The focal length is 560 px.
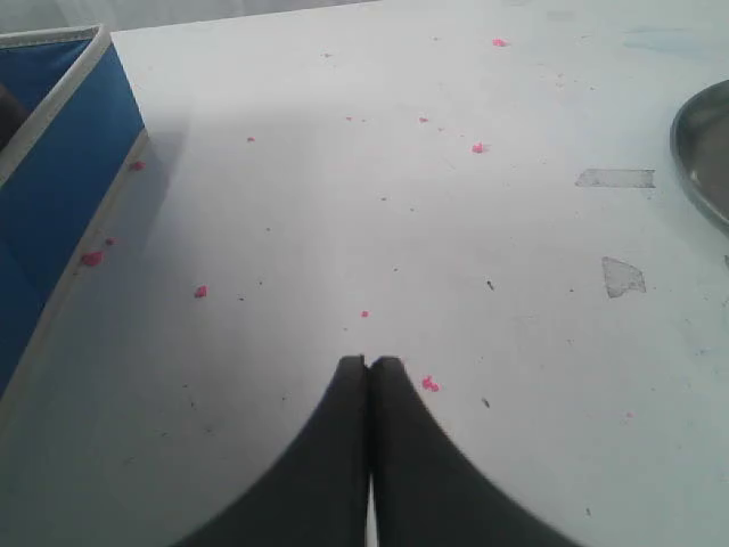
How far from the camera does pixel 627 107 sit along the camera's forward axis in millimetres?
454

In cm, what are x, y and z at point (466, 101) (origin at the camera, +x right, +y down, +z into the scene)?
(8.8, -12.3, 47.7)

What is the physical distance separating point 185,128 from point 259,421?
293 mm

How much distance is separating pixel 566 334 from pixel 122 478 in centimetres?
22.2

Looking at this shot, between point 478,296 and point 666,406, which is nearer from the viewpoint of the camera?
point 666,406

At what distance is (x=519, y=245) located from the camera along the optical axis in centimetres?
34.3

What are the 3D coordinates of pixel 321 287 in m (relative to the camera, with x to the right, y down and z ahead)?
(-0.024, 0.023, 0.324)

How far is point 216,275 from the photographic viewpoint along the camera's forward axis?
0.336 m

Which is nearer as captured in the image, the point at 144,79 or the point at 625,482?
the point at 625,482

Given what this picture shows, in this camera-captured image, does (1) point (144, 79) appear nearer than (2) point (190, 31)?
Yes

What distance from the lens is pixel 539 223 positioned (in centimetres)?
35.7

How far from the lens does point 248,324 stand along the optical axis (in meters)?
0.306

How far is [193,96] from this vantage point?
0.514 metres

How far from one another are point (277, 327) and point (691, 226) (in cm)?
25.9

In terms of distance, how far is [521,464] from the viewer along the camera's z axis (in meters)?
0.241

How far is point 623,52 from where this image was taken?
0.526m

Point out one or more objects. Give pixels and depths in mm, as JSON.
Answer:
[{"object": "blue box", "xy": [57, 160], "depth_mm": 332}]
